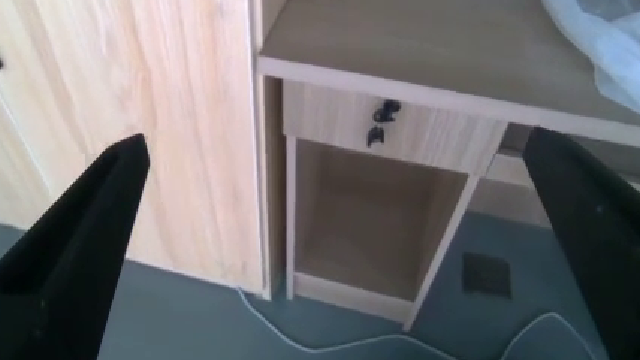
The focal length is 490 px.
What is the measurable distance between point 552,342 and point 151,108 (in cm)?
86.8

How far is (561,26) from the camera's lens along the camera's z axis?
58.3cm

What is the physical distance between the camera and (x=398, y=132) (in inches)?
23.68

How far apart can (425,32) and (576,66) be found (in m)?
0.173

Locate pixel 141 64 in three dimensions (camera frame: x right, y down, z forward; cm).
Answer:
(-22.1, -14.2, 59.2)

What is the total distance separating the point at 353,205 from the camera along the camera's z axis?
40.44 inches

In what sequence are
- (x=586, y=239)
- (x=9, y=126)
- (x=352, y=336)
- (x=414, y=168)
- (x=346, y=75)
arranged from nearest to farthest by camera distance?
(x=586, y=239)
(x=346, y=75)
(x=9, y=126)
(x=352, y=336)
(x=414, y=168)

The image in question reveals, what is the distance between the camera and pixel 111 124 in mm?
681

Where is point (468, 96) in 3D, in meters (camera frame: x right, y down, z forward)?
(0.157, -0.089, 0.536)

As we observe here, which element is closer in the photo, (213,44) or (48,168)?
(213,44)

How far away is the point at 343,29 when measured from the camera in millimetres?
594

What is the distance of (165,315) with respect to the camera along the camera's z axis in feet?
3.147

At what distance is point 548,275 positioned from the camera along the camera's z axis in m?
1.077

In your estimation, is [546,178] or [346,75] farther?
[346,75]

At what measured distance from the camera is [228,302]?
0.988 metres

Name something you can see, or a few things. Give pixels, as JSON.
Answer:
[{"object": "shopping bag", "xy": [633, 2]}]

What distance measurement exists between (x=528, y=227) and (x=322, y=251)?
49.2cm

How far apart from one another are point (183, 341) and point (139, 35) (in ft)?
2.005
